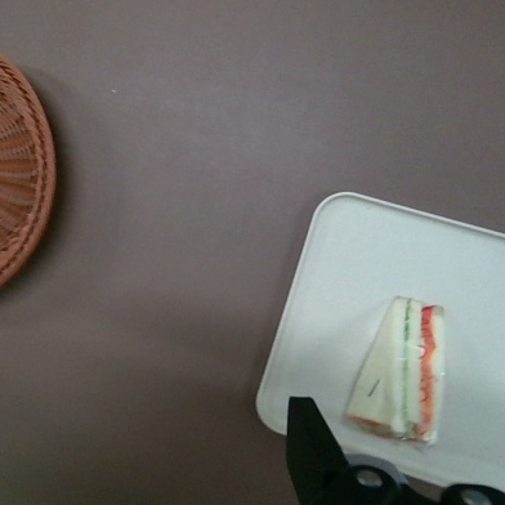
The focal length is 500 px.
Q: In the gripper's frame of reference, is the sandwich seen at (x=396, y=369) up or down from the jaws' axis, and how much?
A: 11.2 cm down.
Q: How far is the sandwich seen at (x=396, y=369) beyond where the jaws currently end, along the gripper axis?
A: 28.2 cm.
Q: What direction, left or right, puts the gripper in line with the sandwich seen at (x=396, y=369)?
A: Right.
